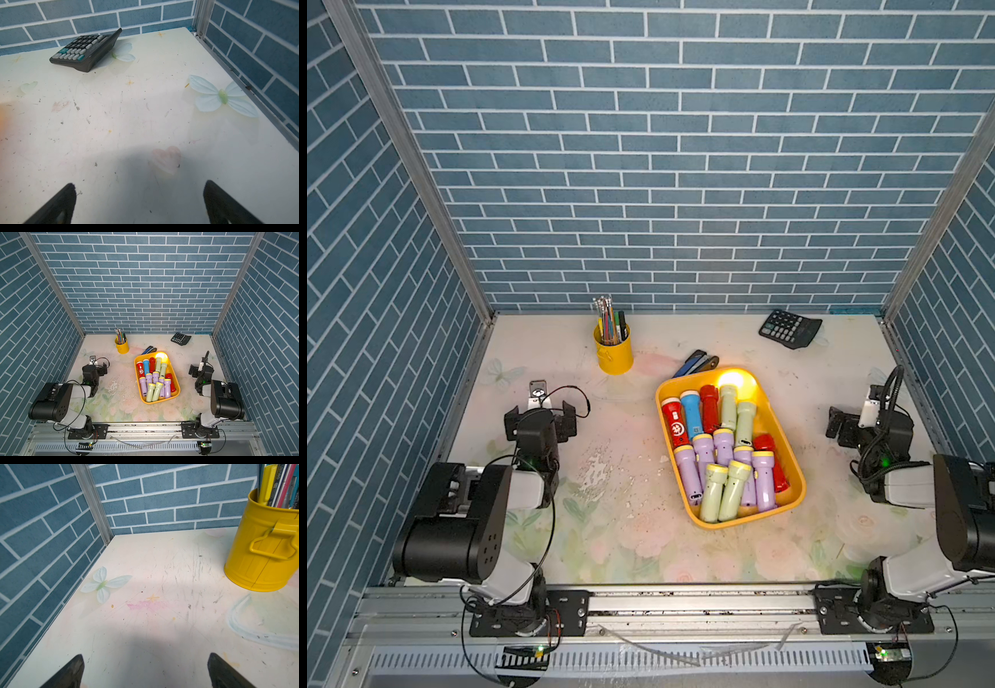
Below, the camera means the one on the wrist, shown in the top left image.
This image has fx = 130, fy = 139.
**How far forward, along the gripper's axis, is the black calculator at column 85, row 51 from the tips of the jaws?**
about 255 millimeters

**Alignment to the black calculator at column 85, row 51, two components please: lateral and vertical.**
left: 116 millimeters, then up: 73 millimeters

